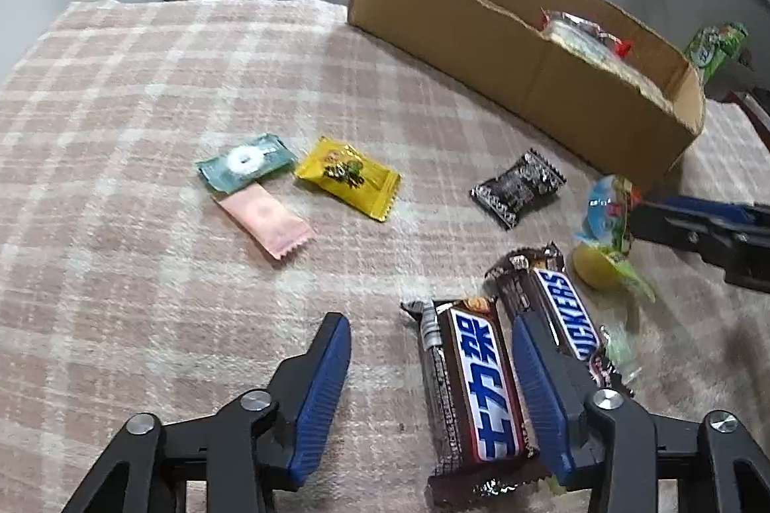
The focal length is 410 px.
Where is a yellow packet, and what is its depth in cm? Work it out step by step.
Pixel: (334, 167)
Edges: (309, 153), (393, 199)
Apparent size = √((393 − 309)² + (199 − 153)²) = 96 px
Actual size ≈ 4.6 cm
Depth = focal length × actual size / apparent size = 410 × 4.6 / 96 = 19.6 cm
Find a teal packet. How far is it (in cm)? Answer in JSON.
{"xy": [228, 173], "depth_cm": 16.9}
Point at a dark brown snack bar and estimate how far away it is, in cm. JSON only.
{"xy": [485, 456], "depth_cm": 11.1}
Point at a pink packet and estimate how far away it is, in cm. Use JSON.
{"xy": [257, 211], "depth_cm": 16.2}
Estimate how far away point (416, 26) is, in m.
0.252
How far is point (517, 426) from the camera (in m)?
0.120
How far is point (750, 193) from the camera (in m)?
0.317
